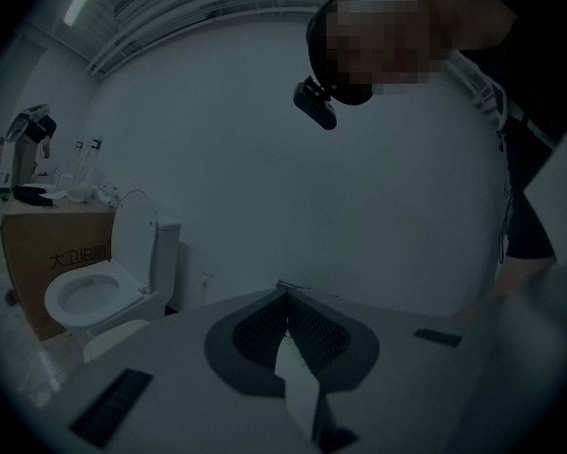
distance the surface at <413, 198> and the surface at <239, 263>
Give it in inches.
approx. 36.1 in
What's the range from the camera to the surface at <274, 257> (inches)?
approx. 25.5 in
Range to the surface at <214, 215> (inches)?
approx. 26.2 in
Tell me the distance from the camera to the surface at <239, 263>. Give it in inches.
approx. 26.3 in
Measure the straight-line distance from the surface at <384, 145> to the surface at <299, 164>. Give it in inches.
approx. 17.5 in
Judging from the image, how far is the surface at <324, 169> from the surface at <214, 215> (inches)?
approx. 22.2 in
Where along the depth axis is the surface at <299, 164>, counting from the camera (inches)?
approx. 23.9 in
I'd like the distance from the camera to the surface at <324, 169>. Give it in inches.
approx. 23.6 in
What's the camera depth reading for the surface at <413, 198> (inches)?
approx. 22.2 in
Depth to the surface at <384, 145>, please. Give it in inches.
approx. 22.1 in
